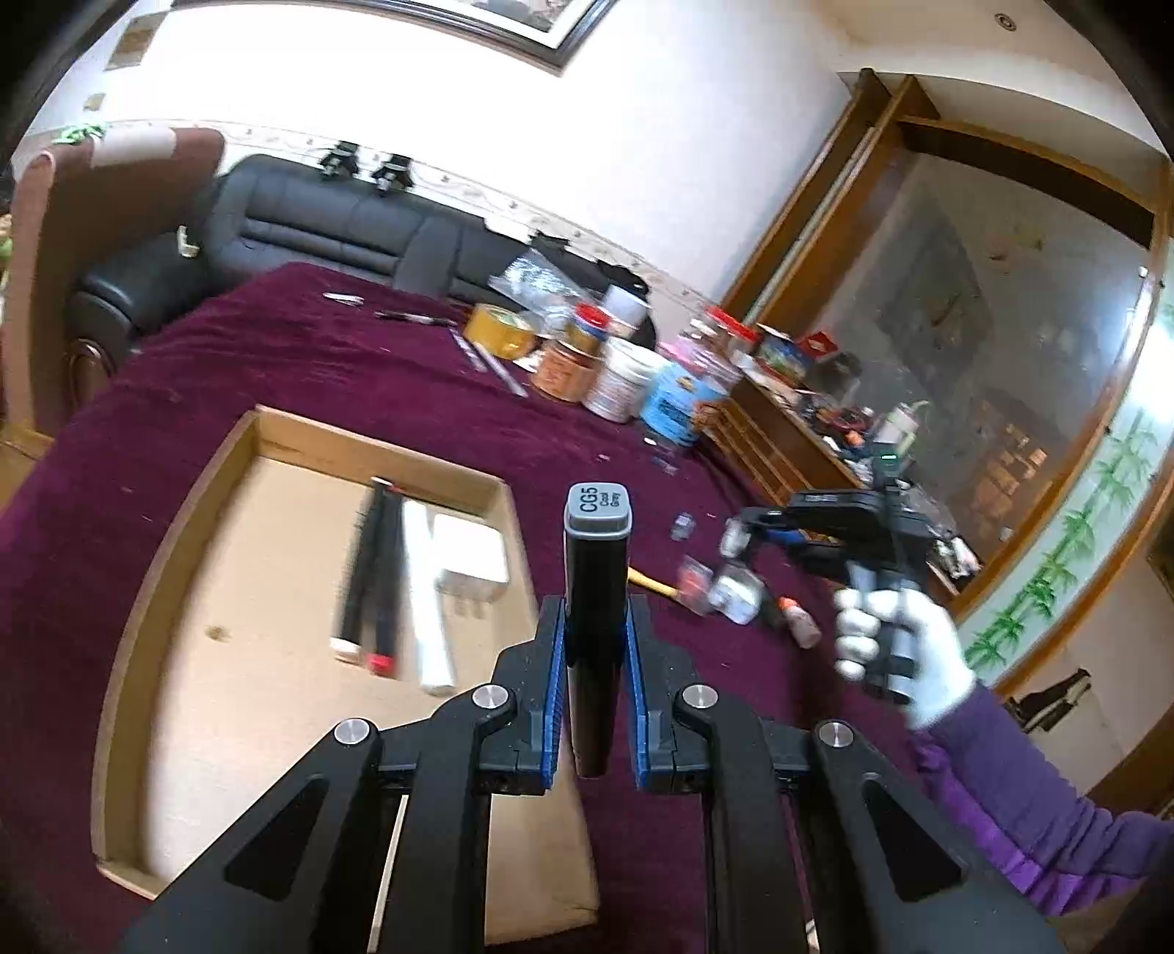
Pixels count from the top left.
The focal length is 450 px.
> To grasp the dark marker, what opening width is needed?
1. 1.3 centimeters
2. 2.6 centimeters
1. 1.3 centimeters
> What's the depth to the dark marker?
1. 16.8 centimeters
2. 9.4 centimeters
2. 9.4 centimeters
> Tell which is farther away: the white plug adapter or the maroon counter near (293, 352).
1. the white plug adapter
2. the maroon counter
2. the maroon counter
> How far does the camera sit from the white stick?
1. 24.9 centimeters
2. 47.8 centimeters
1. 24.9 centimeters
